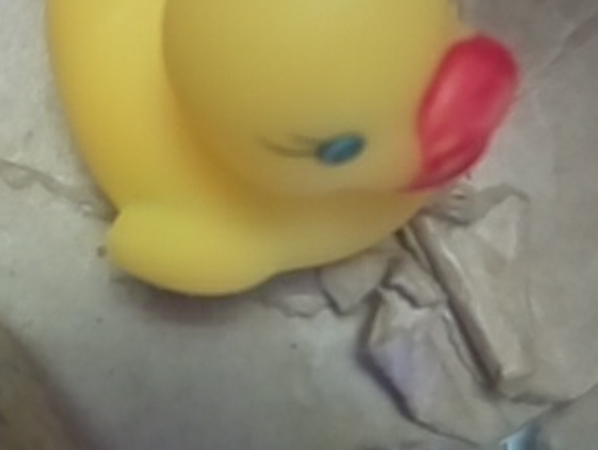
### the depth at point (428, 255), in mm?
It's roughly 64 mm from the lens.

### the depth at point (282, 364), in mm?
It's roughly 62 mm from the lens.

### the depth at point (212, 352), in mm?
It's roughly 61 mm from the lens.

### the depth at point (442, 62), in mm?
It's roughly 46 mm from the lens.

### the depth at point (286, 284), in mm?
It's roughly 63 mm from the lens.

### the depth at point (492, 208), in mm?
It's roughly 66 mm from the lens.

